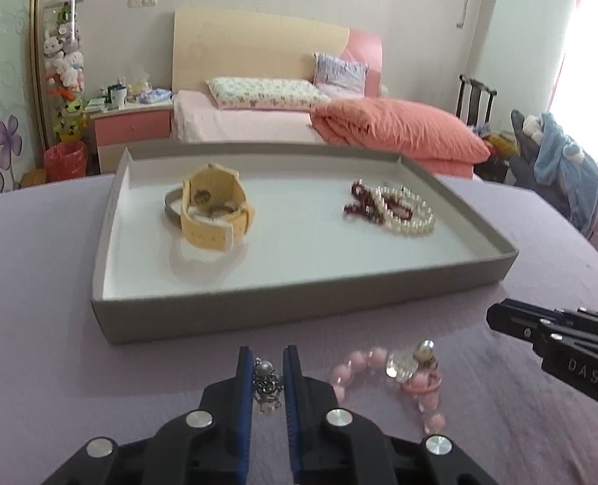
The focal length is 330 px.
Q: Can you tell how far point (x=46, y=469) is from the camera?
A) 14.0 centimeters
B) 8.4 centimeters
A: B
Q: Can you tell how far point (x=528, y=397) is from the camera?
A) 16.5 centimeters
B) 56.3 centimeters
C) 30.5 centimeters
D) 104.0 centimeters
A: A
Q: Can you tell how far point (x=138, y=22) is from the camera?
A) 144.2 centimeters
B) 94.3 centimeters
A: A
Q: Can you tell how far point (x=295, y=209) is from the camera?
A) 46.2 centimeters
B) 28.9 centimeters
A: B
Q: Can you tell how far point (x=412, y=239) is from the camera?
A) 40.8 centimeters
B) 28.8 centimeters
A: B
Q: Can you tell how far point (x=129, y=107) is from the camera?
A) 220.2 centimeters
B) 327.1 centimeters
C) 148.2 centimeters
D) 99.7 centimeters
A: C
